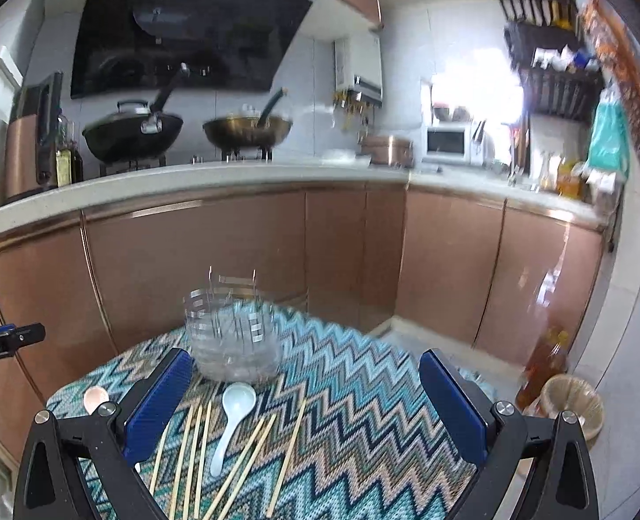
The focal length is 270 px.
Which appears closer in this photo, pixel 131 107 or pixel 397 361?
pixel 397 361

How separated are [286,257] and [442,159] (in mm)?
1259

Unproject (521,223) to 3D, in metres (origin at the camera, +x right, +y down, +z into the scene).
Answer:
(0.762, -0.148, 0.811)

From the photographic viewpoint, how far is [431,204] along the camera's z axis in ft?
3.529

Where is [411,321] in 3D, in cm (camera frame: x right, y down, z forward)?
(45.9, 30.3, 128.0)

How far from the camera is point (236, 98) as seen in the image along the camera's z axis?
3.451 feet

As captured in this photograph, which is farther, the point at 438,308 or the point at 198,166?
the point at 438,308

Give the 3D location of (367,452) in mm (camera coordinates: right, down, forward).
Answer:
(64, 241, 275)

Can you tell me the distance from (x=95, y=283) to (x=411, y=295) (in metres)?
1.232

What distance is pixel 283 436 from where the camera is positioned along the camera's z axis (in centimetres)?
30.0

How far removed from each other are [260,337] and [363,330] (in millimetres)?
862

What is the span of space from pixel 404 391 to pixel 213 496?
1.048 ft

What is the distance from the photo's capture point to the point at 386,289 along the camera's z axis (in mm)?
1224

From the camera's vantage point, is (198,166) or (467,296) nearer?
(198,166)

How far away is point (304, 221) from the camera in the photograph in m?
0.764

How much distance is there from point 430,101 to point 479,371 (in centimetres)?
156.9

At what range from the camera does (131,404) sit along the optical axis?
0.064 metres

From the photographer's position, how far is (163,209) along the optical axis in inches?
18.77

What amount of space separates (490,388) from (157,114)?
937 millimetres

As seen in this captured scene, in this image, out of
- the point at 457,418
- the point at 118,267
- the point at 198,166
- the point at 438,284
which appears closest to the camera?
the point at 457,418

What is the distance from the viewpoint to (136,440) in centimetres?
5.6

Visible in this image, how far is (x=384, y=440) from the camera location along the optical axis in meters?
0.293

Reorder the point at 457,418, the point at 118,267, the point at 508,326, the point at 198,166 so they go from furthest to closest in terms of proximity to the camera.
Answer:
1. the point at 508,326
2. the point at 198,166
3. the point at 118,267
4. the point at 457,418
